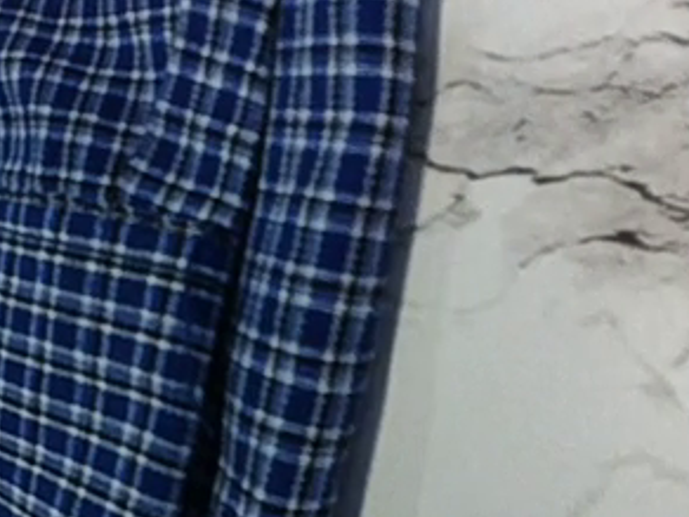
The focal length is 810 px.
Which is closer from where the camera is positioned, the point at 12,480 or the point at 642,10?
the point at 642,10

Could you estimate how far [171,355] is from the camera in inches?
3.59

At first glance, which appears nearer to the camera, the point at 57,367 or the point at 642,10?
the point at 642,10

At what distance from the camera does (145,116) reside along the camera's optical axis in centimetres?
10.1

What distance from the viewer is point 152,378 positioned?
0.301 feet

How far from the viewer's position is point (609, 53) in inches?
3.15

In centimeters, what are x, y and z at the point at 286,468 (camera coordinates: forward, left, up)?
(9.1, 0.6, -2.4)

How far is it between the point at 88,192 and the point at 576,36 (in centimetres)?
6.0

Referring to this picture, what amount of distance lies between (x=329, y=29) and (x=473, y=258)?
1.16 inches

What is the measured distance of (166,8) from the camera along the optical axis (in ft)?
0.328

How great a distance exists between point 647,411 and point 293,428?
3.9 centimetres

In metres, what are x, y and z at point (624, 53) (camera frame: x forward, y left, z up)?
(0.079, -0.029, 0.021)

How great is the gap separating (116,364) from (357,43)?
0.047 m

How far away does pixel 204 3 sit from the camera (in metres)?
0.094

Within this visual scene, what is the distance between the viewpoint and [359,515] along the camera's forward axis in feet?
0.326

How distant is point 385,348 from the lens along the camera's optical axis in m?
0.097

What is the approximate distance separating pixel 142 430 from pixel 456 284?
0.132ft

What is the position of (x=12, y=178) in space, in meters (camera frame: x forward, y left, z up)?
(0.104, 0.044, 0.012)

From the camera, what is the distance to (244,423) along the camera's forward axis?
9.3cm
